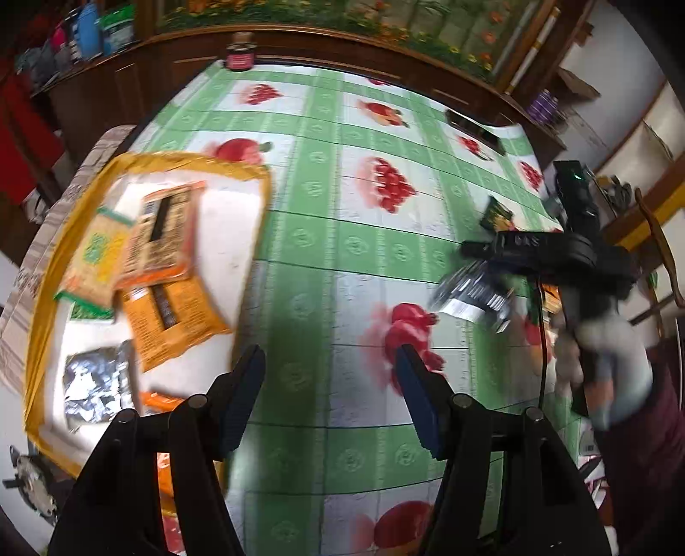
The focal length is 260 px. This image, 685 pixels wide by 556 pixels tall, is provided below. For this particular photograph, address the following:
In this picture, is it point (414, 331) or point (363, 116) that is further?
point (363, 116)

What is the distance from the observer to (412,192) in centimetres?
30.6

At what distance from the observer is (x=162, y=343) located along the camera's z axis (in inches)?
6.28

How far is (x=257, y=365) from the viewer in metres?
0.10

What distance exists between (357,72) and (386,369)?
59.6 cm

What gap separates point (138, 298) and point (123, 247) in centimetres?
4.7

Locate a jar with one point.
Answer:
[240,53]

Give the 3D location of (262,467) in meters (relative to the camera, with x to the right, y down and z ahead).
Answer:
(-0.050, 0.138, 0.155)

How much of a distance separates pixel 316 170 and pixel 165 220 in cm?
17.8

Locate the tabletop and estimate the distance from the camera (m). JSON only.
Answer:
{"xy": [325, 223], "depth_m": 0.258}

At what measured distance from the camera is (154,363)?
0.16 metres

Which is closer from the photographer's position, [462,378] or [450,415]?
[450,415]

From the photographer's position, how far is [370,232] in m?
0.27

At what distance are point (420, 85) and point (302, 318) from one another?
1.35 m

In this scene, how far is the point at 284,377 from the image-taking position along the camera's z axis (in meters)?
0.19

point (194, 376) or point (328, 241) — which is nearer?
point (194, 376)

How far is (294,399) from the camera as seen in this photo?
183 millimetres

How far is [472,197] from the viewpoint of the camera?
339 mm

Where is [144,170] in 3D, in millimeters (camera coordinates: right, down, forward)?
(-193, -116, 209)
